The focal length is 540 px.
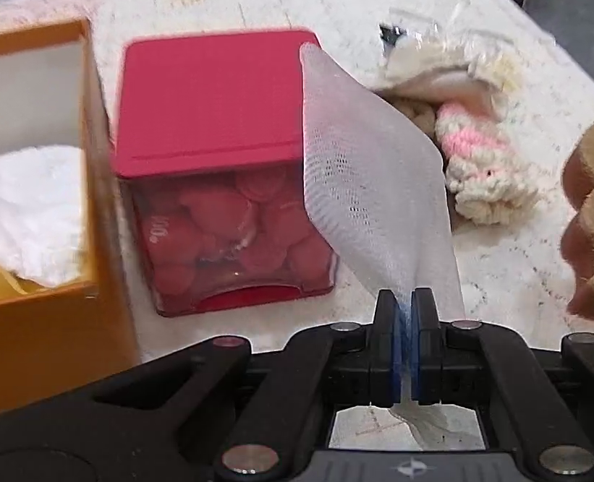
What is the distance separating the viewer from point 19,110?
1.098 ft

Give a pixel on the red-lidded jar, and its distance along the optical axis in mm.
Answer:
(221, 161), 230 mm

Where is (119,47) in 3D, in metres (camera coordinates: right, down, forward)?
(-0.182, -0.181, 0.487)

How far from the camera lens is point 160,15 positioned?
0.528 meters

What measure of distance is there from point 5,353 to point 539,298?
0.309 m

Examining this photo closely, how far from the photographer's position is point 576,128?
449 mm

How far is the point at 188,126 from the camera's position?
24.2 cm

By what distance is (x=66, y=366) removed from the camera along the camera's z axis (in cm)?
22.6

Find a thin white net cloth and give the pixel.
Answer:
(370, 183)

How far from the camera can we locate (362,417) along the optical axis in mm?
278

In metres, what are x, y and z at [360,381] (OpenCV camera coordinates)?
(0.011, 0.026, 0.096)

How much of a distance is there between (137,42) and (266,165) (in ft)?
0.397

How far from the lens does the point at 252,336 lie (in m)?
0.305

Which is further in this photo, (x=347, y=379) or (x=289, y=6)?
(x=289, y=6)

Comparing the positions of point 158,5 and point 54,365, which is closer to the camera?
point 54,365

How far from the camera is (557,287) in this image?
1.092 feet

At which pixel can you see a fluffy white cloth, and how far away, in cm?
[11, 204], 32.3 cm

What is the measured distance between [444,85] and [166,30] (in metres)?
0.307

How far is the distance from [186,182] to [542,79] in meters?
0.419

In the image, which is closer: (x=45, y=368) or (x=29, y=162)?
(x=45, y=368)
